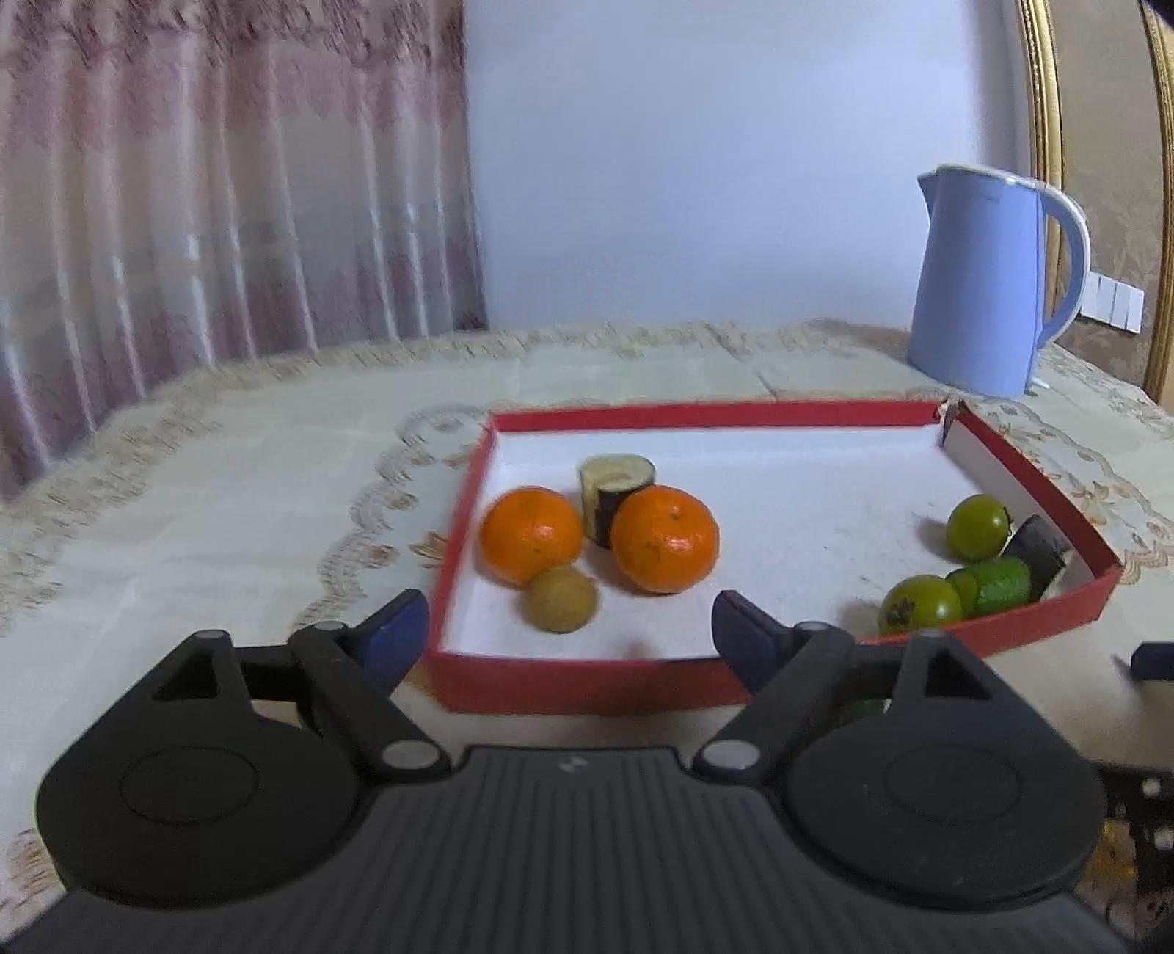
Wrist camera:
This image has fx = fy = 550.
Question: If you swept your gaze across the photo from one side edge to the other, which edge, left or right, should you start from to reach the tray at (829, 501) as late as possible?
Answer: left

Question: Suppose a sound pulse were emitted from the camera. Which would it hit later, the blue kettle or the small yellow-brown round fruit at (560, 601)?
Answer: the blue kettle

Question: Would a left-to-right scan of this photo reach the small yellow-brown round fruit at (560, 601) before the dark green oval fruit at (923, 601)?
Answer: yes

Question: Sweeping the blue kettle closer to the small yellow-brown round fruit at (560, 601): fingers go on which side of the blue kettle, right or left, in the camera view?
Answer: right

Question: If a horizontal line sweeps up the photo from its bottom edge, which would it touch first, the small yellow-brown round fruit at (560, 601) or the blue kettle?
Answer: the small yellow-brown round fruit

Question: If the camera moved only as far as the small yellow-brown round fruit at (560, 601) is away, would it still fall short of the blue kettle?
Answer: yes

